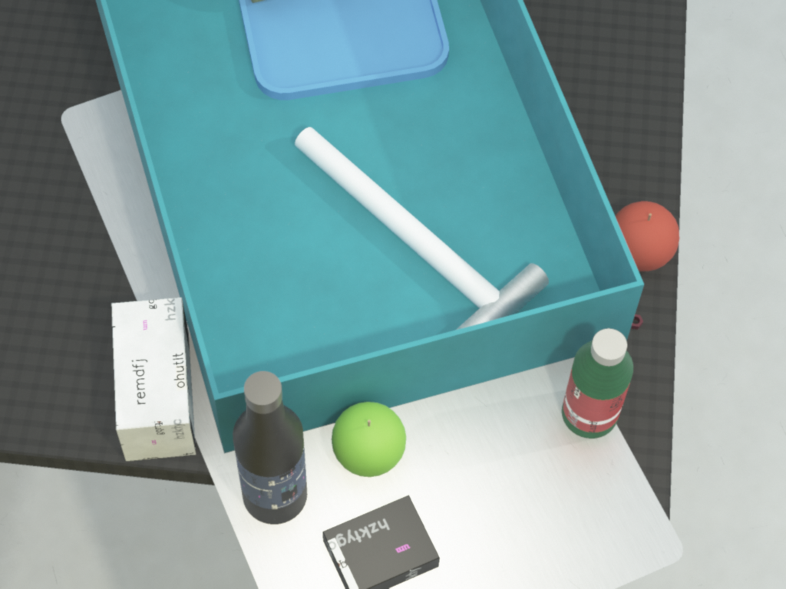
<question>Could you figure out which of the hammer located at (x=424, y=238) and the bottle located at (x=270, y=452) is farther away? Reply in plain English.</question>
<answer>Between the hammer located at (x=424, y=238) and the bottle located at (x=270, y=452), the more distant from the lens is the hammer.</answer>
<question>Depth to the box located at (x=153, y=379), please. [cm] Reply in plain English.</question>
<answer>The distance between the lens and the box located at (x=153, y=379) is 155cm.</answer>
<question>Along the viewing direction, how far away is the spot at pixel (x=375, y=576) (cm)? Reply in plain English.</question>
<answer>The range from the camera to the spot at pixel (x=375, y=576) is 152cm.</answer>
<question>please estimate depth for the spot at pixel (x=301, y=508)
[cm] Reply in plain English.</question>
<answer>The spot at pixel (x=301, y=508) sits 157cm from the camera.</answer>
<question>What is the distance between the camera and the spot at pixel (x=591, y=80) (cm)? Reply in plain English.</question>
<answer>Along the camera's viewing axis, the spot at pixel (x=591, y=80) is 181cm out.</answer>
<question>What's the camera's distance to the spot at pixel (x=562, y=60) (cm)? Reply in plain English.</question>
<answer>From where the picture was taken, the spot at pixel (x=562, y=60) is about 182cm away.</answer>
<question>What distance is there between the box located at (x=153, y=379) and the spot at pixel (x=470, y=118) (cm)? Reply in plain English.</question>
<answer>Going straight from the box located at (x=153, y=379) to the spot at pixel (x=470, y=118) covers 45cm.</answer>
